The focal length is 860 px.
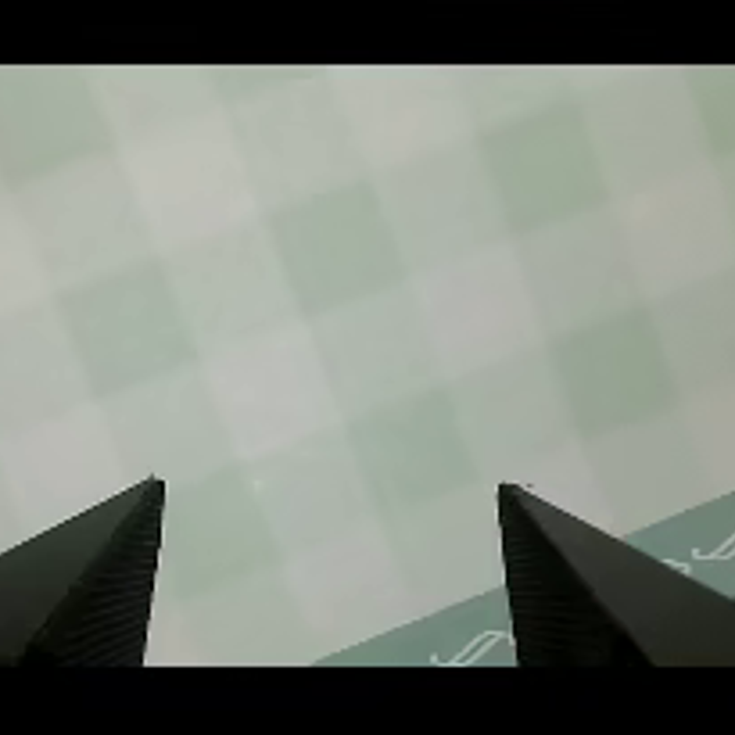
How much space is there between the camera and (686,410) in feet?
1.052

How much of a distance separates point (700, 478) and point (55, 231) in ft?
0.816

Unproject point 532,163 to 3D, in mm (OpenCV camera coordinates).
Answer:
(59, -73, 309)

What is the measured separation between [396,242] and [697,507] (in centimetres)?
14.9

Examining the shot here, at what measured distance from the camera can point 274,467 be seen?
1.005 feet

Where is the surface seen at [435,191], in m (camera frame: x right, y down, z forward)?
(0.024, -0.062, 0.306)

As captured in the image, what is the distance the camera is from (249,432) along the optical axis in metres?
0.305

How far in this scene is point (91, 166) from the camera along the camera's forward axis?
29.3cm

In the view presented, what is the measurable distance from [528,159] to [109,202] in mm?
148

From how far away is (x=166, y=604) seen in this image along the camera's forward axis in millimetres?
305

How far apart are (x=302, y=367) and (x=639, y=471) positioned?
130 millimetres

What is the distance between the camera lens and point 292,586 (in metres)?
0.310

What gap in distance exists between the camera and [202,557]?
30.6cm

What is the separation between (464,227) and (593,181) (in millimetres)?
50

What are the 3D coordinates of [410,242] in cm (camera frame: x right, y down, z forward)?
(1.5, -4.4, 30.6)

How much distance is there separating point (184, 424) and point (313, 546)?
64 millimetres

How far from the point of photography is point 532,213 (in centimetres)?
31.0

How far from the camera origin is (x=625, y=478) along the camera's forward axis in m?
0.320
